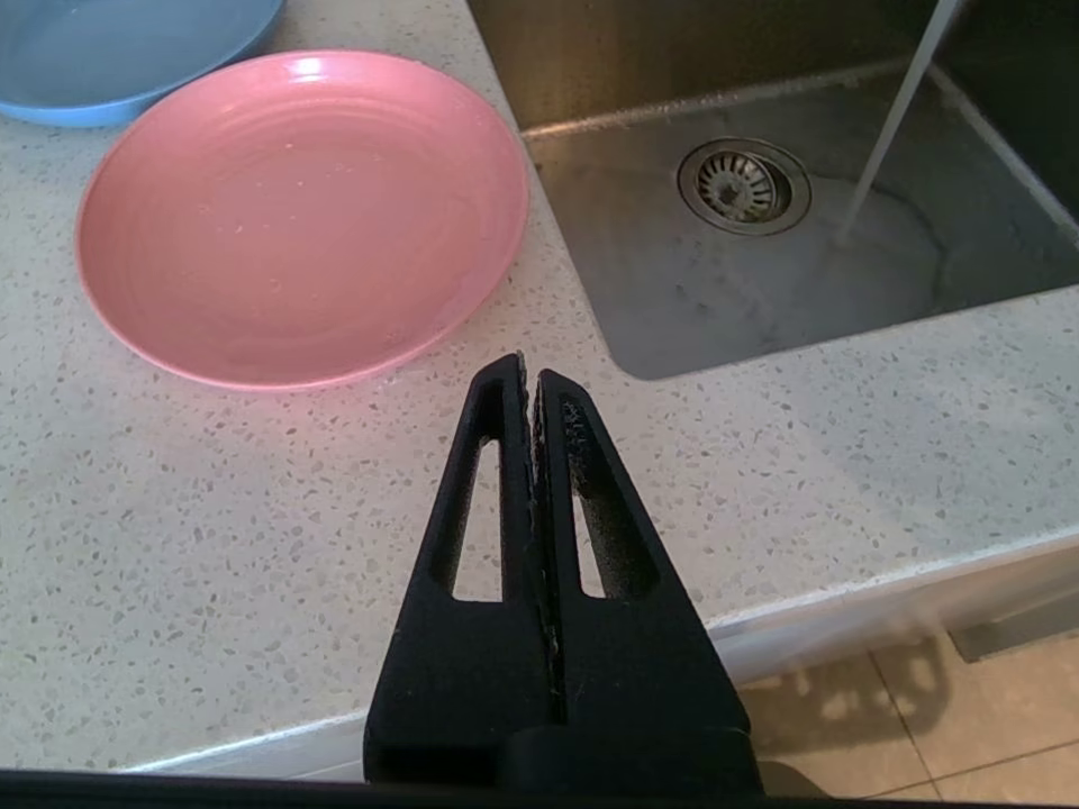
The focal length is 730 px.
How wide does the pink plate at <307, 203> measure?
Answer:
Maybe 8.1 inches.
From the camera, how far is the pink plate at <307, 203>?
Answer:
14.6 inches, roughly.
